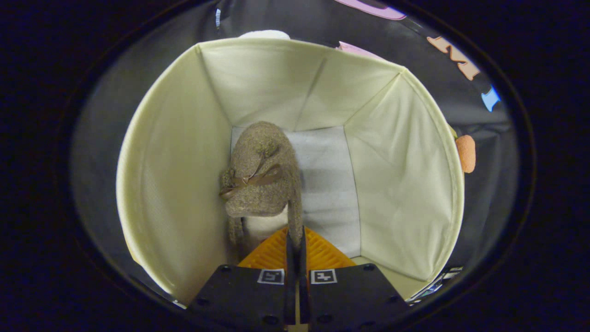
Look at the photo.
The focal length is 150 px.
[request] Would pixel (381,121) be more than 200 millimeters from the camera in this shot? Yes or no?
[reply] no
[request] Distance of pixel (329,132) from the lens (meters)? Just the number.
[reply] 0.227
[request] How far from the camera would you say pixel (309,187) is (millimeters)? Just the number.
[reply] 205
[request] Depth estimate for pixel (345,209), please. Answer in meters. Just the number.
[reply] 0.209
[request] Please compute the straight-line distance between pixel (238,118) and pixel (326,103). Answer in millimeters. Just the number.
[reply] 106
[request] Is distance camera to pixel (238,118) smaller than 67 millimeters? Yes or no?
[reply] no
